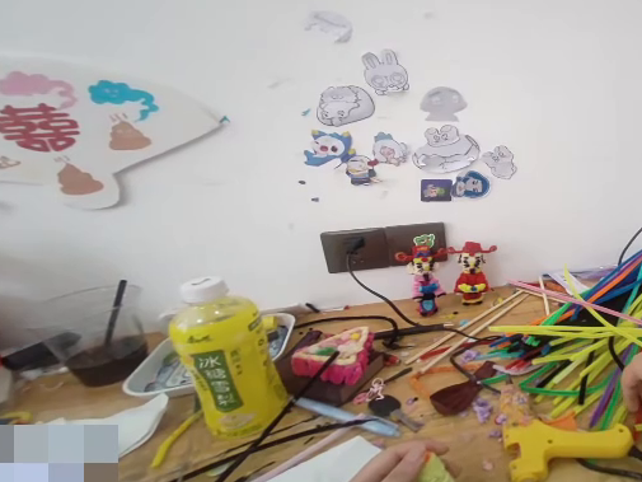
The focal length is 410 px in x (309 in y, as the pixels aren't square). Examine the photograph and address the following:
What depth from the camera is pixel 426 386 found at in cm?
48.8

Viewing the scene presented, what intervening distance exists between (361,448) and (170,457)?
0.583ft

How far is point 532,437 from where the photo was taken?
35.6 cm

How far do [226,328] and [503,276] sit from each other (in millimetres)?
403

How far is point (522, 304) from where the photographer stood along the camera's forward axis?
1.926 ft

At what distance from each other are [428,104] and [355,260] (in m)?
0.319

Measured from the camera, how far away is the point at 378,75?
0.517m

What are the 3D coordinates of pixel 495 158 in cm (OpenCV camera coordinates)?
(22.1, -15.1, 54.0)

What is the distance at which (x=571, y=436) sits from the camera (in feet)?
1.099

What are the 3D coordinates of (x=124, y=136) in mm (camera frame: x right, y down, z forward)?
(-209, -169, 624)

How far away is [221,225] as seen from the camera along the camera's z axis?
681 millimetres

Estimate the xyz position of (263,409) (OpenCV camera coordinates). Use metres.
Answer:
(-0.041, 0.210, 0.502)

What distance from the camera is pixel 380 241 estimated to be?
0.642 m

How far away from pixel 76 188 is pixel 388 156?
1.169ft

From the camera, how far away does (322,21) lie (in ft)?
1.643

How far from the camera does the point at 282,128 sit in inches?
23.08
